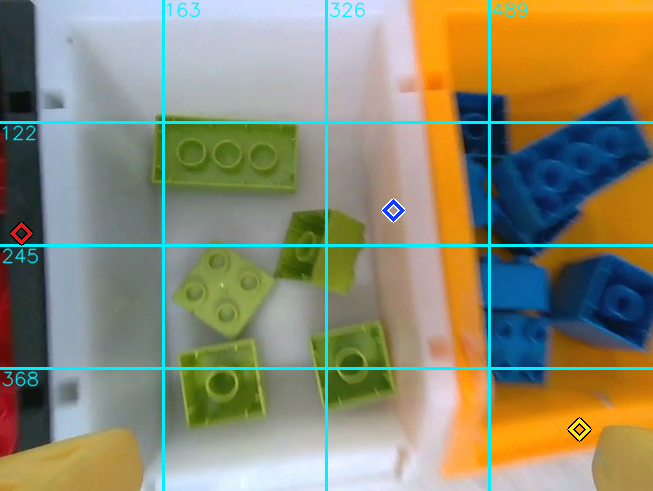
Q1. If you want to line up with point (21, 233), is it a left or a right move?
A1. I'm going with left.

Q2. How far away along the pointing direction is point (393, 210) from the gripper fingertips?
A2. Looks like 3.7 inches.

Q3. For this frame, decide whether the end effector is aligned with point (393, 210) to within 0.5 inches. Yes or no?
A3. No.

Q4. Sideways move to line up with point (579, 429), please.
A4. Looks like 3.4 inches right.

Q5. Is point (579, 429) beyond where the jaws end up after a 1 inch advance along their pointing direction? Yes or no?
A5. Yes.

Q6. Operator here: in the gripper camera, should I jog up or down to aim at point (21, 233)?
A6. Camera frame says up.

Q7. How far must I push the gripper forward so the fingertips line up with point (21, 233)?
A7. It's 2.3 inches.

